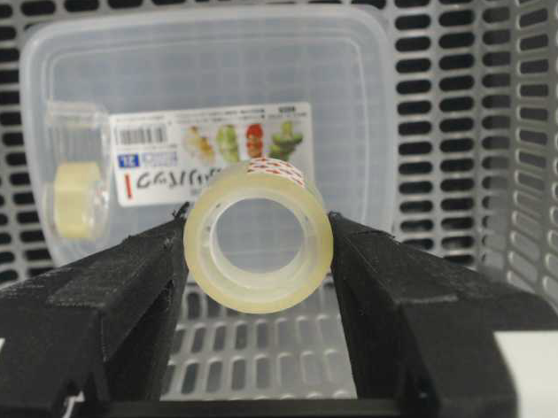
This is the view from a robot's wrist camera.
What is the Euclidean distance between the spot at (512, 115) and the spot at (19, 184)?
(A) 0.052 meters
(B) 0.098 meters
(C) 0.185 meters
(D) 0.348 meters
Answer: D
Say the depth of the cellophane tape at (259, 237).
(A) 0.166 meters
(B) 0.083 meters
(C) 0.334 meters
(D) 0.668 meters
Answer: C
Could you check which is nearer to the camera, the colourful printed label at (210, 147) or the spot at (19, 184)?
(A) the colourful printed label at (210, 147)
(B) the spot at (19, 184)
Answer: A
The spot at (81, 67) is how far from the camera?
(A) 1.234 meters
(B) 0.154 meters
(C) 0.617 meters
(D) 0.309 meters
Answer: D
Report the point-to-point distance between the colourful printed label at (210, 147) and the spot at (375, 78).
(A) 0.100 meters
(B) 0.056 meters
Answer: A
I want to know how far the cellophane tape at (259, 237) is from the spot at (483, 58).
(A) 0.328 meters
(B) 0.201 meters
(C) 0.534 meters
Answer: B
